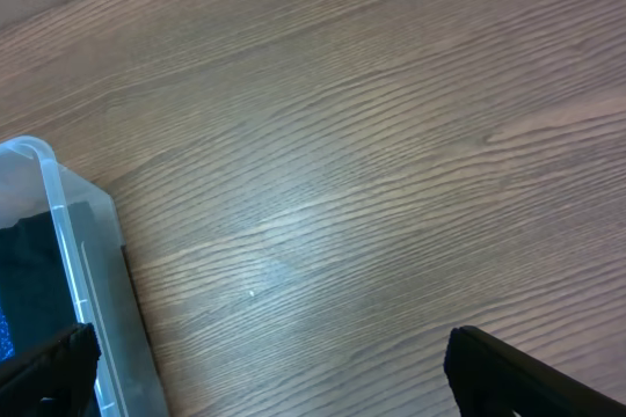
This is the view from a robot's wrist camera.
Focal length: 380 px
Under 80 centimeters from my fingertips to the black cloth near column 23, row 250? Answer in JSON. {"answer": true}
